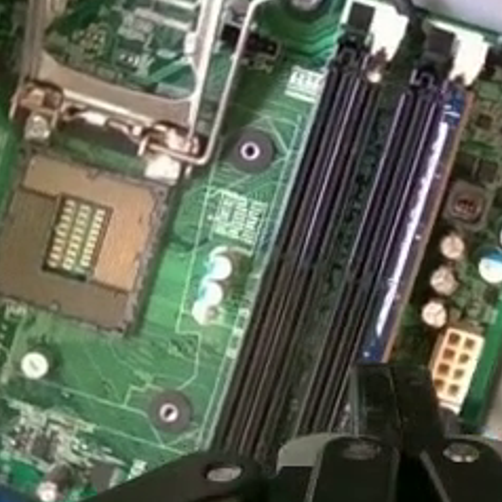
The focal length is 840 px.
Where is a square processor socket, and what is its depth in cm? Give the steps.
Location: (83, 228)
Edges: (6, 216), (150, 264)
Size in the image = √((150 - 6)² + (264 - 216)²) = 152 px
Actual size ≈ 4.0 cm
Distance = focal length × actual size / size in the image = 840 × 4.0 / 152 = 22.1 cm
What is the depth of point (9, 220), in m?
0.221
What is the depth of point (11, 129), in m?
0.222
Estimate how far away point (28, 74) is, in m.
0.214
